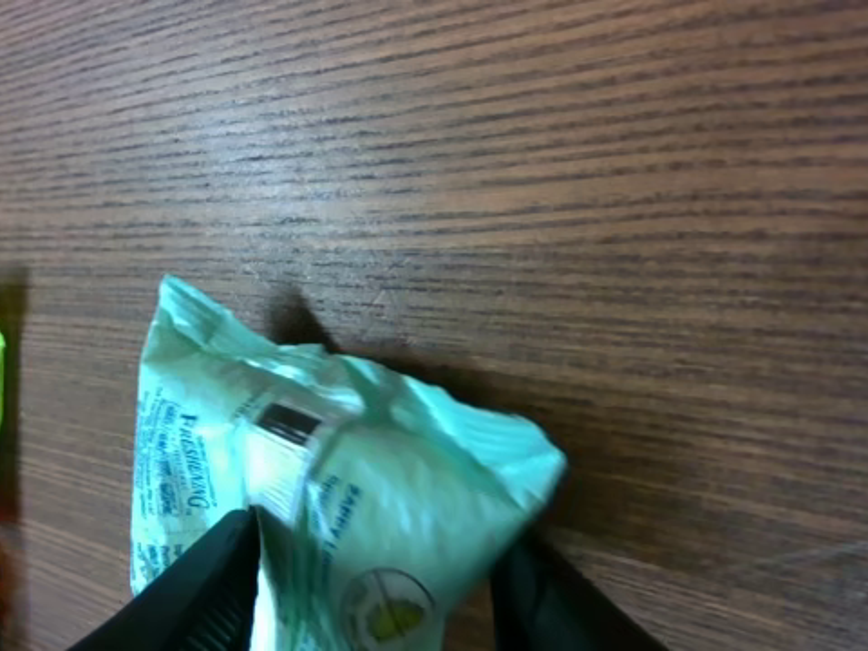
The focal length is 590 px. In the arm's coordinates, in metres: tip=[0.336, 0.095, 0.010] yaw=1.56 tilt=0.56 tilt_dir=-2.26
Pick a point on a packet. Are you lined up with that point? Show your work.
Packet: pixel (398, 480)
Going straight down, the gripper lands at: (372, 539)
Offset right in the image: about 0.008 m
Offset up in the image: about 0.014 m
Image right, in the arm's axes = (cos(yaw), sin(yaw)) = (cos(1.56), sin(1.56)) = (0.011, 1.000)
Image up, in the arm's axes = (-sin(yaw), cos(yaw)) = (-1.000, 0.011)
Move = offset right * image right + offset up * image up = 0.008 * (0.011, 1.000) + 0.014 * (-1.000, 0.011) = (-0.014, 0.008) m
Target = tip + move = (0.336, 0.095) + (-0.014, 0.008) = (0.322, 0.103) m
Distance to move = sqrt((-0.014)^2 + 0.008^2) = 0.016 m
Lined up (within 0.02 m)? 0.016 < 0.02, so yes
